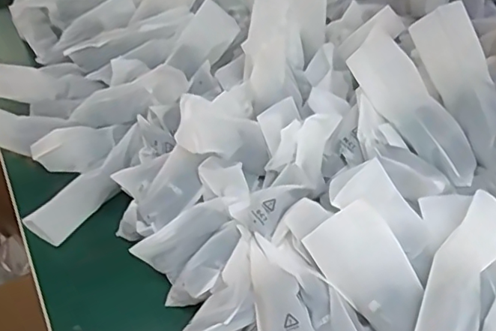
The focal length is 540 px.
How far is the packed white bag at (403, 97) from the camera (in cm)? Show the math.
Endpoints: (363, 43), (469, 186)
Physical size ~ 15.7 cm
Apparent size = sqrt((469 - 363)**2 + (186 - 43)**2) = 178 px
Distance from the camera = focal length * physical size / apparent size = 540 * 15.7 / 178 = 47.6 cm
